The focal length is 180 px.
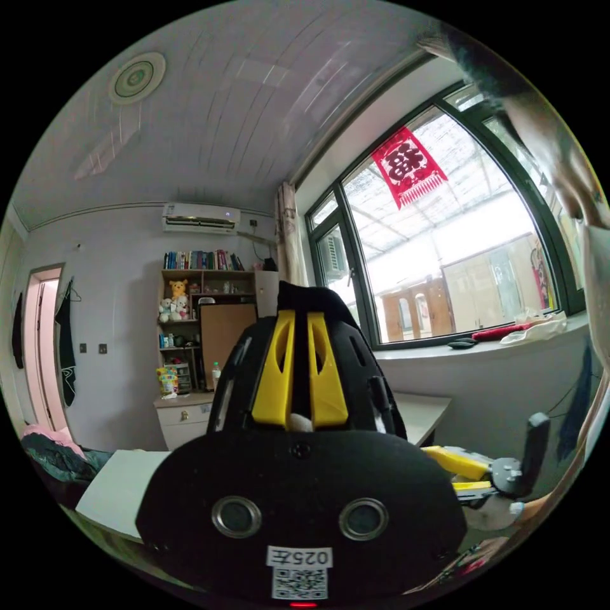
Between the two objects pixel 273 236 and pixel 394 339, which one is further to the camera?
pixel 273 236

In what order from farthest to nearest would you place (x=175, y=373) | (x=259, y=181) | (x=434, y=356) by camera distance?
(x=259, y=181) > (x=175, y=373) > (x=434, y=356)

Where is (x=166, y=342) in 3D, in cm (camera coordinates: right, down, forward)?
(-139.6, 30.9, 138.8)

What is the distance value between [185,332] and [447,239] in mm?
2429

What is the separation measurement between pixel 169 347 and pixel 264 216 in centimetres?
215.0

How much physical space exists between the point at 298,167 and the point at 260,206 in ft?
2.696

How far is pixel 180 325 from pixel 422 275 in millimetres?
2242

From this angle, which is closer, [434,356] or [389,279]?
[434,356]

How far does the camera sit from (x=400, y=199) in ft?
3.992

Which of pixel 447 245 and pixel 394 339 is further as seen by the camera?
pixel 394 339

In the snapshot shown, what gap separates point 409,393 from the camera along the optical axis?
84.4 cm

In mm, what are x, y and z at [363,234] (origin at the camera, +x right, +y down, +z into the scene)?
(546, -766, 1639)

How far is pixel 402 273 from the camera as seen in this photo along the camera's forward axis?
1.315 metres

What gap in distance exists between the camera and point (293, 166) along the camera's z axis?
1.684 metres

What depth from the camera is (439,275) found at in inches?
41.34

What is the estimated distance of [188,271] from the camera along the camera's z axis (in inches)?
62.05

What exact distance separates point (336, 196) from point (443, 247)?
1377mm

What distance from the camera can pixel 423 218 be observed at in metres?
1.094

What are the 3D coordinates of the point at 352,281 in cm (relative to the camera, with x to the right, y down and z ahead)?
(42.0, -28.4, 166.8)

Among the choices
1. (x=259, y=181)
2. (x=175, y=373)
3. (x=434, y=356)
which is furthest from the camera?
(x=259, y=181)

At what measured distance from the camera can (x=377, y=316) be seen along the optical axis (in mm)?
1515

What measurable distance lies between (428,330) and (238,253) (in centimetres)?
220.9

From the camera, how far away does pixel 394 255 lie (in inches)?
53.57
